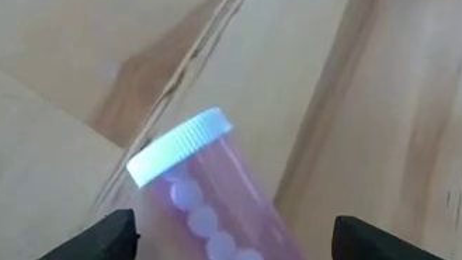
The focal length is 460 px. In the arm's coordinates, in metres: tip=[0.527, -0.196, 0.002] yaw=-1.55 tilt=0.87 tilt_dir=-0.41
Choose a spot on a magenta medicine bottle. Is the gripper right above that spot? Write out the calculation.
Magenta medicine bottle: at (238, 252)
Spot straight below the gripper: (238, 239)
Offset right in the image ≈ 0.001 m
Offset up in the image ≈ -0.003 m
Image right, in the arm's axes = (cos(yaw), sin(yaw)) = (cos(-1.55), sin(-1.55)) = (0.021, -1.000)
Image up, in the arm's axes = (-sin(yaw), cos(yaw)) = (1.000, 0.021)
Move = offset right × image right + offset up × image up = 0.001 × (0.021, -1.000) + (-0.003) × (1.000, 0.021) = (-0.003, -0.001) m
Target = tip + move = (0.527, -0.196) + (-0.003, -0.001) = (0.524, -0.197) m
Length of the move = √((-0.003)² + (-0.001)²) = 0.003 m
Lined up (within 0.02 m)? 0.003 < 0.02, so yes
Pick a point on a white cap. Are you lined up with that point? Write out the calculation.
White cap: at (184, 148)
Spot straight below the gripper: (238, 239)
Offset right in the image ≈ -0.020 m
Offset up in the image ≈ 0.015 m
Image right, in the arm's axes = (cos(yaw), sin(yaw)) = (cos(-1.55), sin(-1.55)) = (0.021, -1.000)
Image up, in the arm's axes = (-sin(yaw), cos(yaw)) = (1.000, 0.021)
Move = offset right × image right + offset up × image up = -0.020 × (0.021, -1.000) + 0.015 × (1.000, 0.021) = (0.015, 0.020) m
Target = tip + move = (0.527, -0.196) + (0.015, 0.020) = (0.542, -0.176) m
Length of the move = √(0.015² + 0.020²) = 0.025 m
Lined up (within 0.02 m)? 0.025 ≥ 0.02, so no
